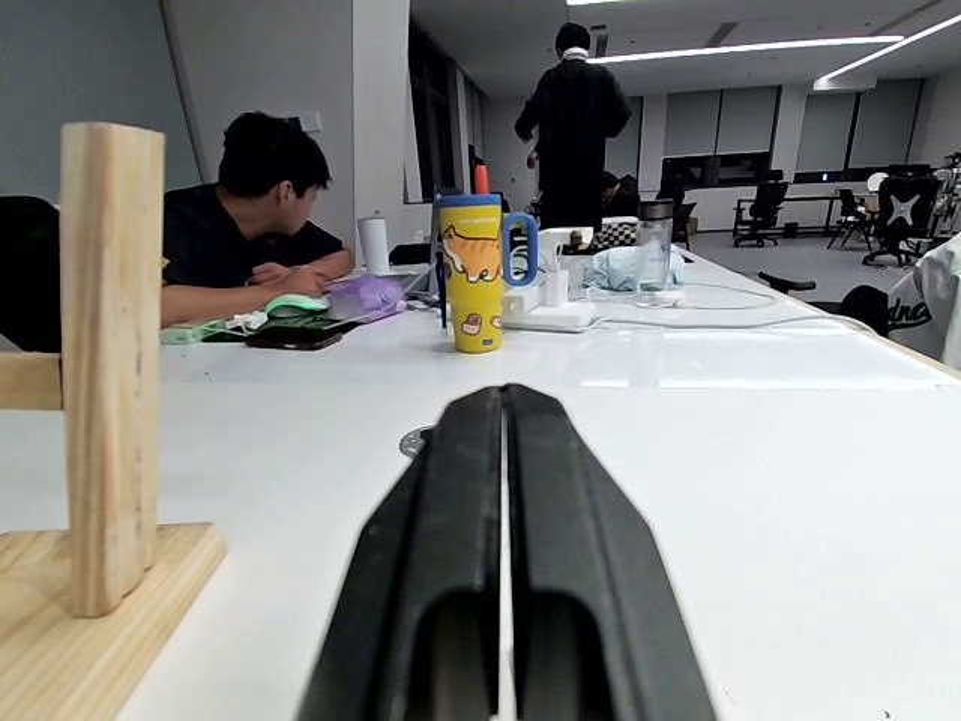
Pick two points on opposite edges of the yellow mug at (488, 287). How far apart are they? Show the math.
Actual size ≈ 20.2 cm
Edges: (488, 196), (488, 350)
Apparent size = 350 - 196 = 154 px
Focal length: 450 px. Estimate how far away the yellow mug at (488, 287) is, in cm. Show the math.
Depth = focal length × actual size / apparent size = 450 × 20.2 / 154 = 59.0 cm
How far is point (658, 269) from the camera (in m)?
0.866
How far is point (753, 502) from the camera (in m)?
0.299
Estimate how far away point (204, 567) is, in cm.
25.8
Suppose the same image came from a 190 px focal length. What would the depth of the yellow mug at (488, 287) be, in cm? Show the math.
Depth = focal length × actual size / apparent size = 190 × 20.2 / 154 = 24.9 cm
